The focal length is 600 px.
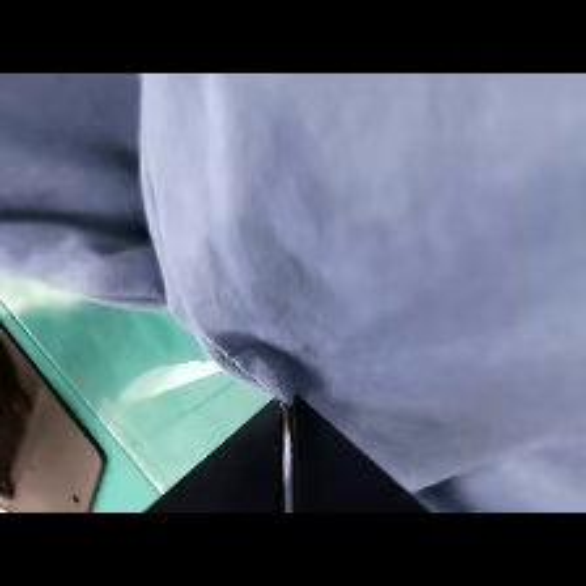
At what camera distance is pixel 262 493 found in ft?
0.36

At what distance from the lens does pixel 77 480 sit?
17.29 inches

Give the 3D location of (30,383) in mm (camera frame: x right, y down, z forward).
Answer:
(-164, 42, 440)

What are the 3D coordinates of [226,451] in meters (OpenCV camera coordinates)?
(-0.006, 0.027, 0.130)

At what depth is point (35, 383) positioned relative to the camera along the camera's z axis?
438 mm

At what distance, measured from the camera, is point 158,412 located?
1.149 feet

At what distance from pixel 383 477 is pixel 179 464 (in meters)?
0.24

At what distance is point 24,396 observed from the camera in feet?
1.47

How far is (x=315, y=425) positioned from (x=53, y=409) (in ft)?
1.10

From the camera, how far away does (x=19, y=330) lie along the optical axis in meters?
0.45

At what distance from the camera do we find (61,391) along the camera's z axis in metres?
0.42

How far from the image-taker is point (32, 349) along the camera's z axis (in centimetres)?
43.8

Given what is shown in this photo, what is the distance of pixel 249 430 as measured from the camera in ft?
0.47

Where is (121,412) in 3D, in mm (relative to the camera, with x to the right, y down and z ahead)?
(-84, 55, 380)
